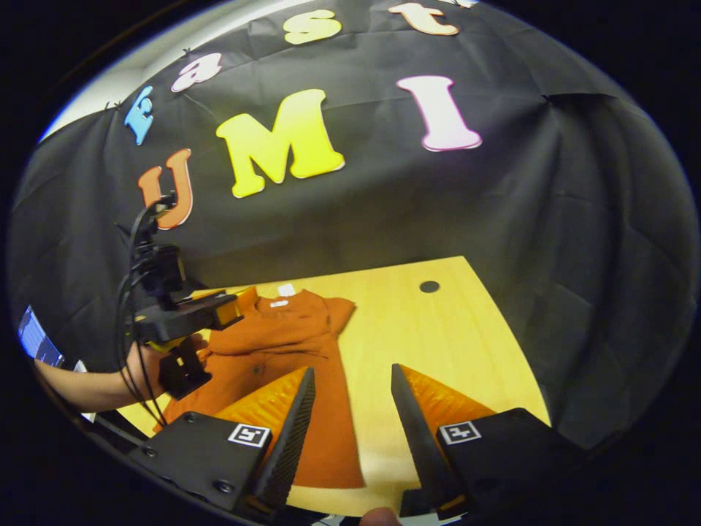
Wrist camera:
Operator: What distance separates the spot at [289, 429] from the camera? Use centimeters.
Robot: around 7.1 centimeters
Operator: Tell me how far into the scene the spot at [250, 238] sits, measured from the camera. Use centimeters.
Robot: around 71.7 centimeters
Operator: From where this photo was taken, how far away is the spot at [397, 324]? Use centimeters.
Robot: around 51.2 centimeters
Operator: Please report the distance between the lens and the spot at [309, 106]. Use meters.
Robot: around 0.506 meters
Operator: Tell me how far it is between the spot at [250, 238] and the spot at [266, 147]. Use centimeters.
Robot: around 33.1 centimeters
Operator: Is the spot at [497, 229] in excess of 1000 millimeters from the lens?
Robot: no
